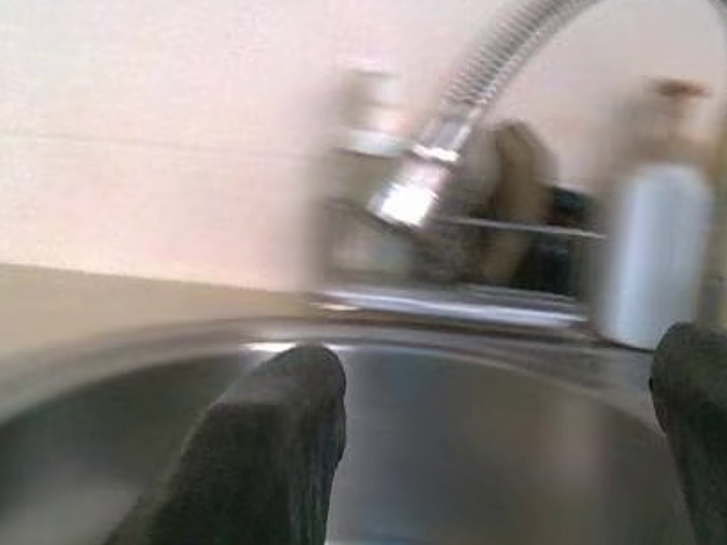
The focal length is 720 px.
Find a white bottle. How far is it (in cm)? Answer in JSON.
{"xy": [659, 207], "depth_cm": 50.9}
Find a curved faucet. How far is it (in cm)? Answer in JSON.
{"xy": [421, 194], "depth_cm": 32.1}
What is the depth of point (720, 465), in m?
0.079
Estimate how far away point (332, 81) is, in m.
0.566
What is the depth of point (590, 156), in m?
0.567
